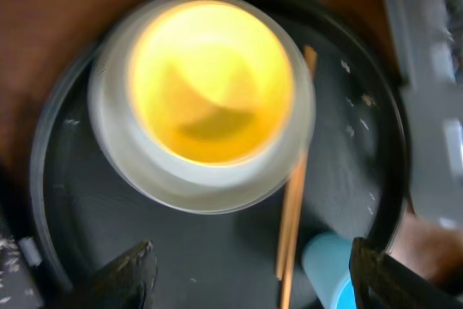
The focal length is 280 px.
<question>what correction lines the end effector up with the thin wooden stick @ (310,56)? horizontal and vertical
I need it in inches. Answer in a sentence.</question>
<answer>Go 2.2 in to the right and 1.5 in up.</answer>
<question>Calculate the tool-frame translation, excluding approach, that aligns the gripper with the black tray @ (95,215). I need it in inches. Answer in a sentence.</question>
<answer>To line the gripper up with the black tray @ (95,215) in its own frame, it should move 5.6 in to the left and 3.4 in down.</answer>
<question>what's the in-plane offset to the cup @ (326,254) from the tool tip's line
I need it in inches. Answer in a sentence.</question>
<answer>You'd go 2.8 in to the right and 5.5 in down.</answer>
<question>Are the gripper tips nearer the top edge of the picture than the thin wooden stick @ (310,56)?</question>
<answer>No.</answer>
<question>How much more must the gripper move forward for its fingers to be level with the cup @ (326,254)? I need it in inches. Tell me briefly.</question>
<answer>Around 5.3 in forward.</answer>
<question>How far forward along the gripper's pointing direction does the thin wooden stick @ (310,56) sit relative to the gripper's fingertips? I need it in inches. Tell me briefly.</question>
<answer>Looks like 8.8 in.</answer>
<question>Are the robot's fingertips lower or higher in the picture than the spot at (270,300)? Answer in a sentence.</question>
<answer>The robot's fingertips are higher in the picture.</answer>
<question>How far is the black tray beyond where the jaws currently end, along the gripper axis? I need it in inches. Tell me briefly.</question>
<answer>Approximately 5.0 in.</answer>
